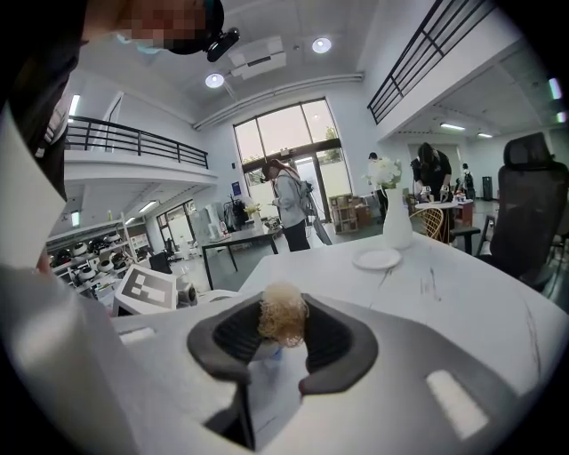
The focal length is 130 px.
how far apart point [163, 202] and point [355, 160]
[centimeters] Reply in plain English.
Straight-line distance, point [163, 202] to point [355, 160]: 755.9 cm.
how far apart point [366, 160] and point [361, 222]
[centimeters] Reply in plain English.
Straight-line distance, point [366, 160] to point [361, 222]: 200.8 cm.
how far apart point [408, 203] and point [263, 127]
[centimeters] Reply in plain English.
Straight-line distance, point [408, 203] to point [263, 127]: 536.6 cm.
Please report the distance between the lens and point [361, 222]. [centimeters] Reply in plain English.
The distance between the lens and point [361, 222] is 316.4 cm.
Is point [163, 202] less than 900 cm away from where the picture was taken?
yes
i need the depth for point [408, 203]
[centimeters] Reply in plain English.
The camera sees point [408, 203] at a depth of 331.6 cm.
